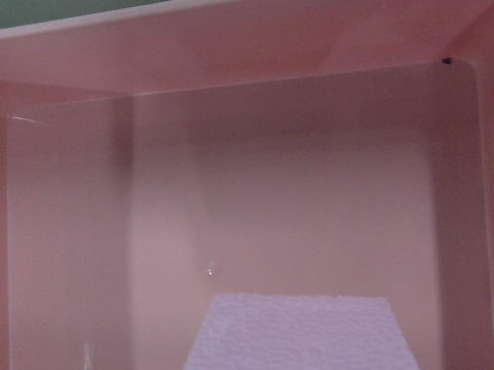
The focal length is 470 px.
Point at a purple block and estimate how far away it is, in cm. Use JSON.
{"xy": [276, 359], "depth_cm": 10.1}
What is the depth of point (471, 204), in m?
0.250
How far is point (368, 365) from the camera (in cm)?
9.8
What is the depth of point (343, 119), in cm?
26.9
